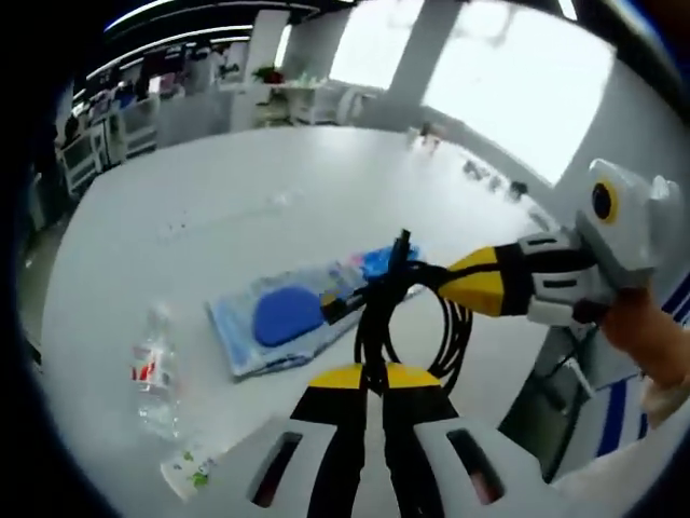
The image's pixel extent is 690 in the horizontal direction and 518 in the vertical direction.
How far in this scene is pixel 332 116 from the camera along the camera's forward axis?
2.433m

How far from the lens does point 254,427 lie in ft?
0.628

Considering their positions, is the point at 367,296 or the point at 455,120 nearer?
the point at 367,296

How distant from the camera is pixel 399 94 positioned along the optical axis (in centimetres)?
230.7

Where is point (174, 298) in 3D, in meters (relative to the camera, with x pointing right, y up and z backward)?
(-0.295, -0.049, -0.255)

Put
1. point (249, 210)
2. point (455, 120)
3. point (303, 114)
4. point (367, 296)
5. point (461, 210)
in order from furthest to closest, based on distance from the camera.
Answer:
point (303, 114) > point (455, 120) > point (461, 210) > point (249, 210) > point (367, 296)

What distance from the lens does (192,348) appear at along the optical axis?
0.736 feet

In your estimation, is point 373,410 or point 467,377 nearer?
point 373,410

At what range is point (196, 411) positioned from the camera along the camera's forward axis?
174 mm

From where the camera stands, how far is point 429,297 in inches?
15.71

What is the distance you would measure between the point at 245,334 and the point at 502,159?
2.359 meters

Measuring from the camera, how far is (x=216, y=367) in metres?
0.222

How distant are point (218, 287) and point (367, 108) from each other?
9.630 ft

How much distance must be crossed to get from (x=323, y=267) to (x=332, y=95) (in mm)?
2878

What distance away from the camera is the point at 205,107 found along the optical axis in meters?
0.723

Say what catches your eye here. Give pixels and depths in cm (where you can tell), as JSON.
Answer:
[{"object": "blue disc", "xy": [283, 316], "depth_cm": 28.8}, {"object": "black coiled cable", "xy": [415, 313]}, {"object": "paper cup", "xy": [189, 472]}, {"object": "white table", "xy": [216, 216], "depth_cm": 38.6}, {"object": "clear bottle", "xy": [151, 372]}]

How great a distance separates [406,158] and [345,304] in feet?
3.017

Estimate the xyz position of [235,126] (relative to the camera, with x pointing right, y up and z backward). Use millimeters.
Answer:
(-1650, 1747, -2124)
